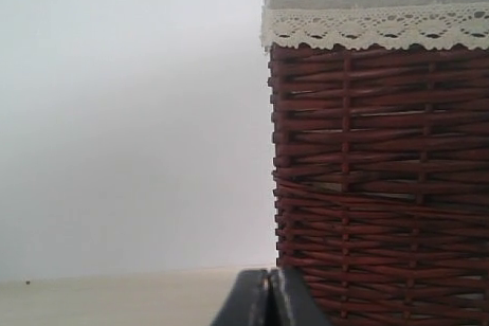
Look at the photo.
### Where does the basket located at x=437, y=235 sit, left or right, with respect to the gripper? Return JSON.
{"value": "right"}

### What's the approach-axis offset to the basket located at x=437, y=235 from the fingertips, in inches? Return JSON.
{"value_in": 4.4}

